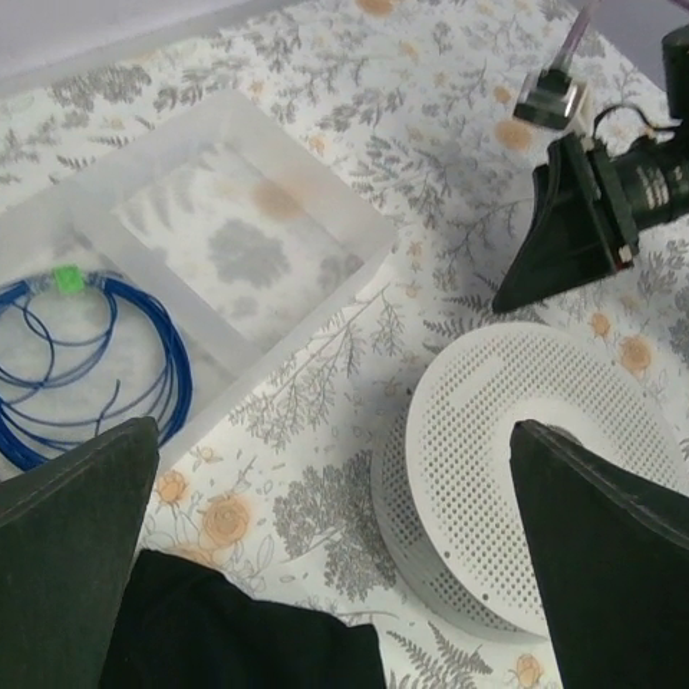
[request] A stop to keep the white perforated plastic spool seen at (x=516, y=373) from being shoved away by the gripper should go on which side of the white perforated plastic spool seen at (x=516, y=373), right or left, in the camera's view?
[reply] right
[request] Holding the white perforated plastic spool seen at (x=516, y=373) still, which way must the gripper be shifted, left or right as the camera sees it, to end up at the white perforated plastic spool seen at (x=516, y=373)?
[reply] right
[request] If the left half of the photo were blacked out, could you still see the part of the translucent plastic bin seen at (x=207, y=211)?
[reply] no
